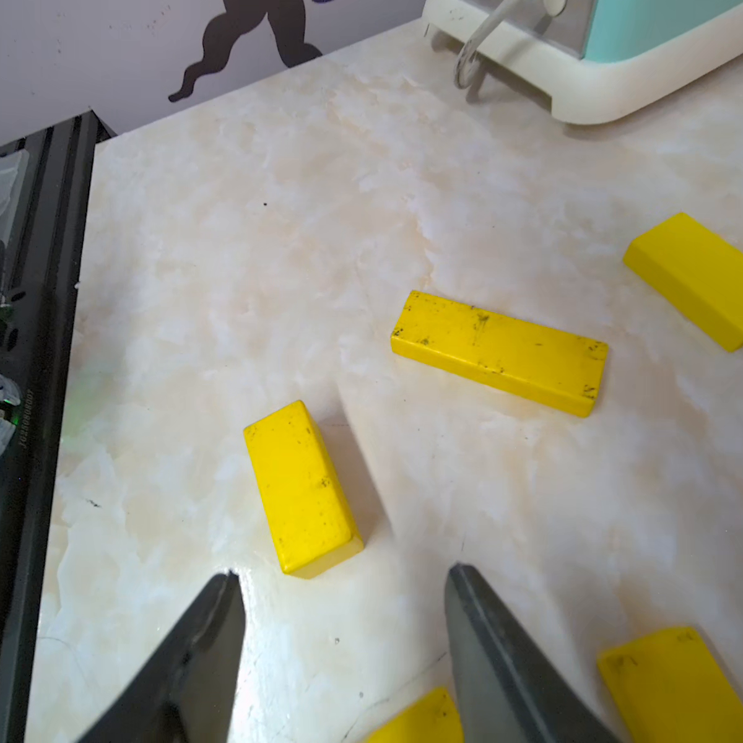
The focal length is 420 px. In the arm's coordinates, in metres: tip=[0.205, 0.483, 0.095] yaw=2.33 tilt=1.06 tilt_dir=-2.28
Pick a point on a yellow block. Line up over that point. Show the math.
Yellow block: pixel (715, 285)
Where the gripper would land: (382, 619)
Gap right in the picture ≈ 0.152 m
Gap up in the picture ≈ 0.115 m
Picture right, in the arm's axes = (cos(yaw), sin(yaw)) = (cos(2.33), sin(2.33)) = (-0.688, 0.725)
Picture up, in the arm's axes = (-sin(yaw), cos(yaw)) = (-0.725, -0.688)
Move = gap right × picture right + gap up × picture up = 0.152 × (-0.688, 0.725) + 0.115 × (-0.725, -0.688) = (-0.188, 0.031) m
New position = tip + move = (0.205, 0.483) + (-0.188, 0.031) = (0.017, 0.514) m
Distance to move = √((-0.188)² + 0.031²) = 0.191 m
Lined up already (within 0.02 m)? 0.191 ≥ 0.02, so no
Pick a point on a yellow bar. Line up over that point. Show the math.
Yellow bar: pixel (311, 522)
Where the gripper would land: (382, 619)
Gap right in the picture ≈ -0.023 m
Gap up in the picture ≈ 0.028 m
Picture right, in the arm's axes = (cos(yaw), sin(yaw)) = (cos(2.33), sin(2.33)) = (-0.688, 0.725)
Picture up, in the arm's axes = (-sin(yaw), cos(yaw)) = (-0.725, -0.688)
Move = gap right × picture right + gap up × picture up = -0.023 × (-0.688, 0.725) + 0.028 × (-0.725, -0.688) = (-0.004, -0.036) m
New position = tip + move = (0.205, 0.483) + (-0.004, -0.036) = (0.201, 0.447) m
Distance to move = √((-0.004)² + (-0.036)²) = 0.036 m
Lined up already (within 0.02 m)? 0.036 ≥ 0.02, so no
